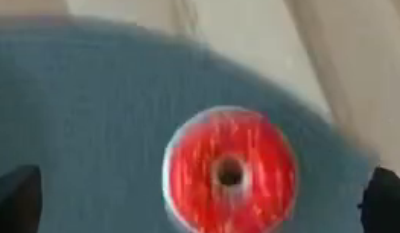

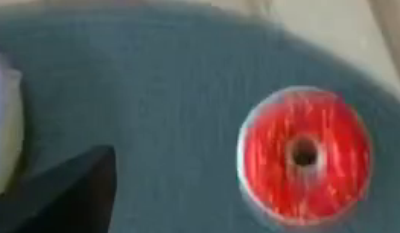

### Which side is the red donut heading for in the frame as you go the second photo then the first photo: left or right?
left

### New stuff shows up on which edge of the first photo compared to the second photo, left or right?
right

